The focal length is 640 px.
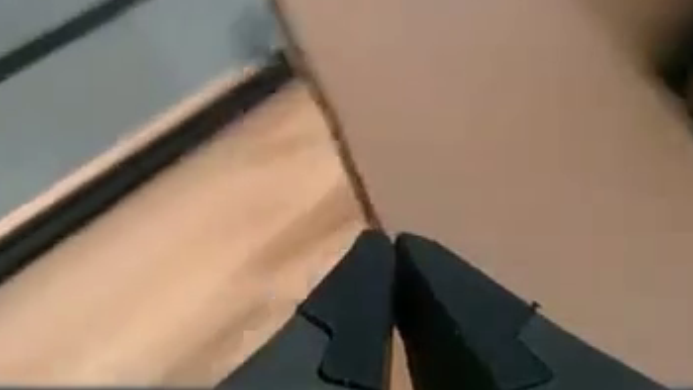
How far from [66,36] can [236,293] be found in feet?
4.32

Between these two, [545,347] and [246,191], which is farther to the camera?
[246,191]

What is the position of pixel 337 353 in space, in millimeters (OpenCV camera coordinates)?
(-1, 16, 66)

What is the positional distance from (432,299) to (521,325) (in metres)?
0.01

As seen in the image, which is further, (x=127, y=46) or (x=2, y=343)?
(x=127, y=46)

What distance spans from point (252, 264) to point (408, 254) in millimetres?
362

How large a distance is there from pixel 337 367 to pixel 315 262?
0.39m

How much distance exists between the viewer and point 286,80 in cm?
53.0

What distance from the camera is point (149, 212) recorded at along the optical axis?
0.46m

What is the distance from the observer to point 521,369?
6.3 cm

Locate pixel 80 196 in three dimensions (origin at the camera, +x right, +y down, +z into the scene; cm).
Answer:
(-19.3, 0.1, 46.4)

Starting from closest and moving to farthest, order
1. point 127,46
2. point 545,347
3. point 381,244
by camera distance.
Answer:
point 545,347, point 381,244, point 127,46

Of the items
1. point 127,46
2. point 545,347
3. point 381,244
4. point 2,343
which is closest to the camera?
point 545,347

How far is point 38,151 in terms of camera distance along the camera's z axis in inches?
53.51

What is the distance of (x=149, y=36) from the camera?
60.61 inches

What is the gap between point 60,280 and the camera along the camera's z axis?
0.43 m

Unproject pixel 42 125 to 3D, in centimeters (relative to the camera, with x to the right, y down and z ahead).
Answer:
(-66.6, -15.3, 139.0)

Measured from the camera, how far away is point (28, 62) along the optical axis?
4.830 feet

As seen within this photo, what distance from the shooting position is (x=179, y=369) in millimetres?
408

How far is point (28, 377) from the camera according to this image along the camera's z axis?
0.40 metres

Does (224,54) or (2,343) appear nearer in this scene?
(2,343)

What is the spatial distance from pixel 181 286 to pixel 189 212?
5.6 cm

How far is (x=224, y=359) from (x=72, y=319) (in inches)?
4.04
